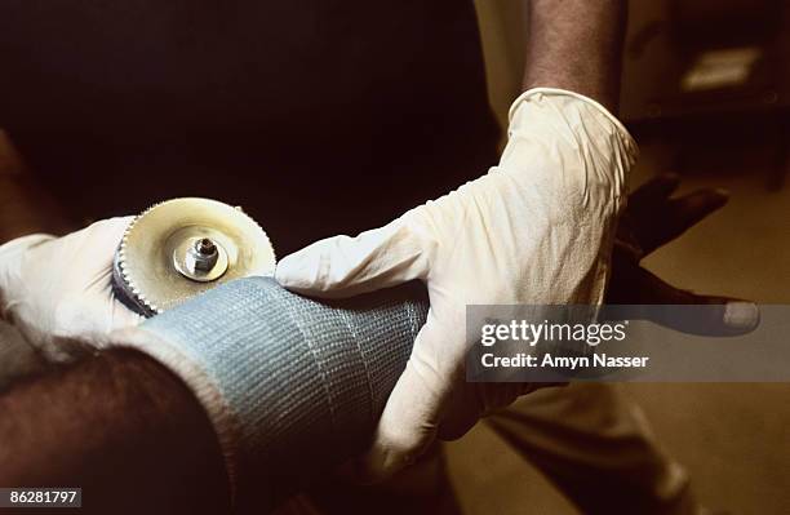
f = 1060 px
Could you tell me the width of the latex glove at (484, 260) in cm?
approx. 9.1 cm
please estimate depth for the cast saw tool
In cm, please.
approx. 45.2 cm
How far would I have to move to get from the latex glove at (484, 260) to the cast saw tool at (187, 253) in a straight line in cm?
approx. 12.6 cm
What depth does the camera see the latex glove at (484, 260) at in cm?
approx. 44.1 cm
